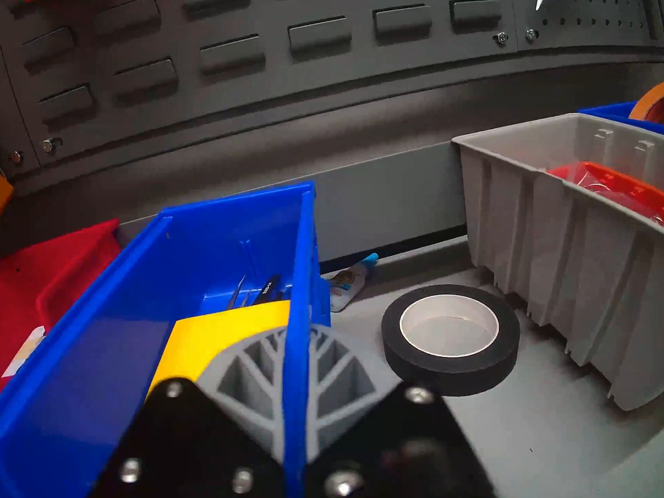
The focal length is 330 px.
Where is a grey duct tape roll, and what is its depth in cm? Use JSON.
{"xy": [451, 338], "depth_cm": 28.1}
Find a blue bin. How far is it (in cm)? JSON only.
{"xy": [47, 436], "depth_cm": 9.8}
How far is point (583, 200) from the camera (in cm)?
16.0
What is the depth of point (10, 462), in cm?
7.9
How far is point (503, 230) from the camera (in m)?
0.26
